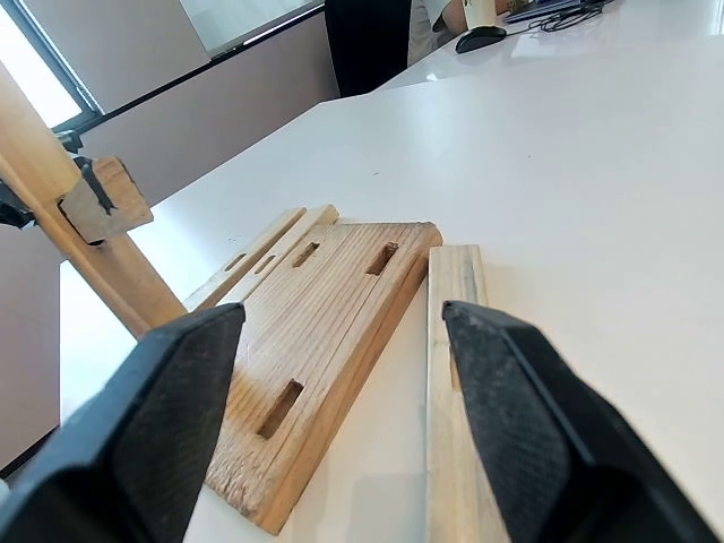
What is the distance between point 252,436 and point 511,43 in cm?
86.7

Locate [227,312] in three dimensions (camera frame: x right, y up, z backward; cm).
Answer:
(-3.5, -0.6, -9.3)

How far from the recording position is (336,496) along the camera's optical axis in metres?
0.154

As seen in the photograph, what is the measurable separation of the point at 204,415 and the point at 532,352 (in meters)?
0.070

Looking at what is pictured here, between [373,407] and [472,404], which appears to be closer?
[472,404]

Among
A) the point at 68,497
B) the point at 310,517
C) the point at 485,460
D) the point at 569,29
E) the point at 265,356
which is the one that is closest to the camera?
the point at 68,497

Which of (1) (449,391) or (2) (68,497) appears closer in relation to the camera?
(2) (68,497)

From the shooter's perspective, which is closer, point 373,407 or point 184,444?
point 184,444

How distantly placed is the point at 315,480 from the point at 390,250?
0.158 m

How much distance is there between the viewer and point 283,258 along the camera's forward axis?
0.306m

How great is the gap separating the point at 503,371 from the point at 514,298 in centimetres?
15.6

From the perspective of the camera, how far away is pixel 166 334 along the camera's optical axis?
2.77 inches

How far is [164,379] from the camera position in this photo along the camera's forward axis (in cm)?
6.2

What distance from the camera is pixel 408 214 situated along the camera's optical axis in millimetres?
332

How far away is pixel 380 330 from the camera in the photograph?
20.4 cm

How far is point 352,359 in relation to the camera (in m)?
0.186

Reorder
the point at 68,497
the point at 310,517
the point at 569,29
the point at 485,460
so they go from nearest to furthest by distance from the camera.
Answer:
the point at 68,497 < the point at 485,460 < the point at 310,517 < the point at 569,29

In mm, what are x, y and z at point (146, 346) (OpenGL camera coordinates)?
(-41, -11, -68)

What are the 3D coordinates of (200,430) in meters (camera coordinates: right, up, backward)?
(-0.034, -0.030, -0.075)

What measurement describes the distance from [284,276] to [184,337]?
21.1cm

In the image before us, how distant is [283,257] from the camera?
0.306 meters

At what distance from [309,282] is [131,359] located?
19.5 centimetres

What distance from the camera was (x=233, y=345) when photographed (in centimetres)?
9.6
